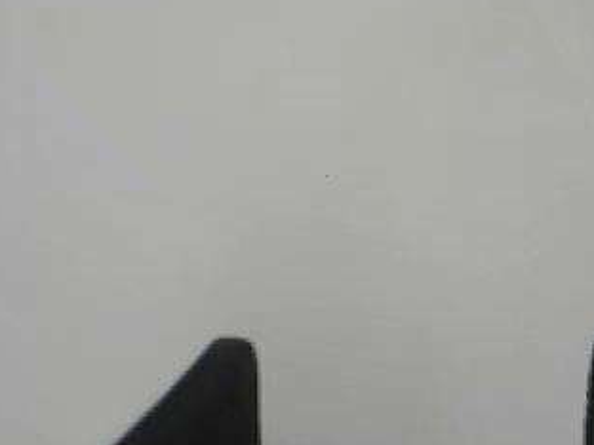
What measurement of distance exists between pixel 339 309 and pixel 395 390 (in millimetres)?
50

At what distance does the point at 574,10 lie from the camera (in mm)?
553

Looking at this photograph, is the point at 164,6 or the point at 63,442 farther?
the point at 164,6

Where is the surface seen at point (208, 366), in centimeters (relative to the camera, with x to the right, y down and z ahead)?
(-1.0, 1.6, 10.9)

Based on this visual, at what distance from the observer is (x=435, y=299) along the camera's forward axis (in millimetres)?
430

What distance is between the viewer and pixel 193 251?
18.55 inches

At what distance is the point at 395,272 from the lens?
44.3 cm

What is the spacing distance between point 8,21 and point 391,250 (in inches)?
12.64

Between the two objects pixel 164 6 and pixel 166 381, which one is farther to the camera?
pixel 164 6

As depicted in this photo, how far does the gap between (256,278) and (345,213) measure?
5.6cm

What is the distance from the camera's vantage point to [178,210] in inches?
19.36

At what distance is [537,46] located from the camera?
1.756 ft

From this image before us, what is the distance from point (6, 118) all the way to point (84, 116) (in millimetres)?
45

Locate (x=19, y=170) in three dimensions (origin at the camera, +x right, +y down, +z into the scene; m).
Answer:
(-0.148, -0.029, 0.528)

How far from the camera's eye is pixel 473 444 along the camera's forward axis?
38.2 centimetres

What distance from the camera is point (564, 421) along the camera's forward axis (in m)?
0.382

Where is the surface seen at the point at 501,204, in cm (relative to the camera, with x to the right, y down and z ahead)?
(10.2, -0.9, 46.1)

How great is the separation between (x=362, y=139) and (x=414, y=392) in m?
0.156

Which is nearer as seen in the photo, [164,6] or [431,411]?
[431,411]

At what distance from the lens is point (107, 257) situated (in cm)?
47.8

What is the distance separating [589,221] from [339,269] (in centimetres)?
12.3
